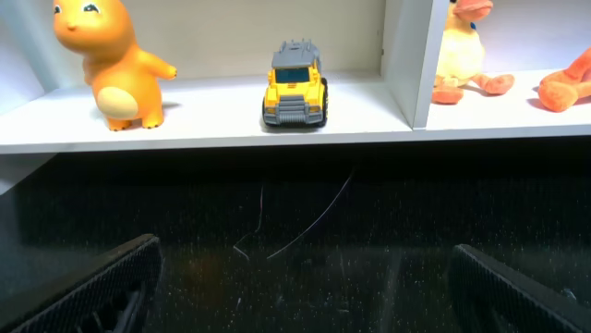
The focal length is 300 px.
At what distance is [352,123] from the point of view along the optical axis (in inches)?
11.76

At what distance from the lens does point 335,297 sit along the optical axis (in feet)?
0.81

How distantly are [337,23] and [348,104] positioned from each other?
0.15m

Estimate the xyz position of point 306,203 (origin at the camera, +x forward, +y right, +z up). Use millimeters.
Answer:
(351, 20, -42)

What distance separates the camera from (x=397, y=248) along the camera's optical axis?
28.5cm

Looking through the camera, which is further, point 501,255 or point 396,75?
point 396,75

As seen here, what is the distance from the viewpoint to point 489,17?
37.1cm

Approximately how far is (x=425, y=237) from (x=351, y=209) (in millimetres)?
80

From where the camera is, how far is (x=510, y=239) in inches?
11.14

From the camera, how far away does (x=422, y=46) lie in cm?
25.0

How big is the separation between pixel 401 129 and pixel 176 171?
305mm

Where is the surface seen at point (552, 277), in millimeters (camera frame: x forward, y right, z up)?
(247, 220, -91)

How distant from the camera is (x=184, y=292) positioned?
26.3 cm

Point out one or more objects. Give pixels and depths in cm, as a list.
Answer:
- white shelf (212, 125): 32.4 cm
- blocky yellow plastic truck (295, 85): 27.4 cm
- plush duck (463, 46): 31.4 cm
- divider (405, 55): 29.6 cm
- speckled black table (295, 230): 31.4 cm

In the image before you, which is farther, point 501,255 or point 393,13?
point 393,13

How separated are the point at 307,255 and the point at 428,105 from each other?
177 millimetres

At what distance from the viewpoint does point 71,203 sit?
381mm

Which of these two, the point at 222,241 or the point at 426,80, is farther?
the point at 222,241
